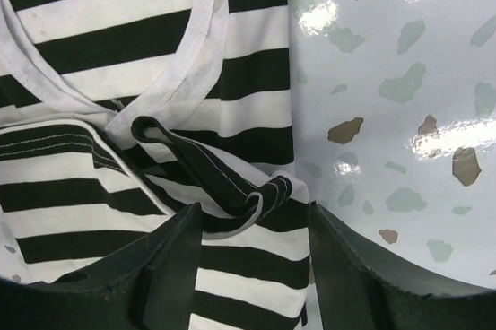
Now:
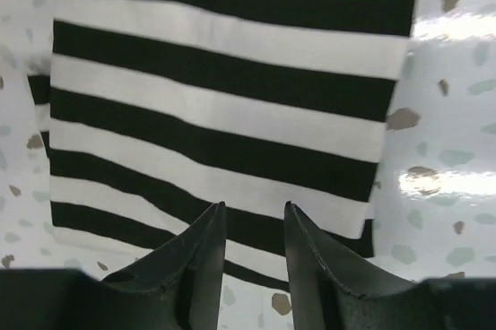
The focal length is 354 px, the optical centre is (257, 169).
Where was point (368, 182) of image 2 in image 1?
moved
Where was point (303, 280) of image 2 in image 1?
on the gripper
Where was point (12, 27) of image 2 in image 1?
out of view
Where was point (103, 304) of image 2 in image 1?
on the gripper
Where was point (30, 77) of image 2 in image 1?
out of view
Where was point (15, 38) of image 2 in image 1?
out of view
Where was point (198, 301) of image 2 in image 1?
on the gripper
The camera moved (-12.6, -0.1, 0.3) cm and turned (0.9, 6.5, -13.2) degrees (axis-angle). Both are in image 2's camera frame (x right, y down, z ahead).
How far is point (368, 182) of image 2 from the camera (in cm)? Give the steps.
In image 1: it moved, so can't triangulate
Depth by eye ≈ 17.1 cm
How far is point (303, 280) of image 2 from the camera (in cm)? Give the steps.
In image 1: it moves with the camera, so can't triangulate
Depth by eye ≈ 9.1 cm
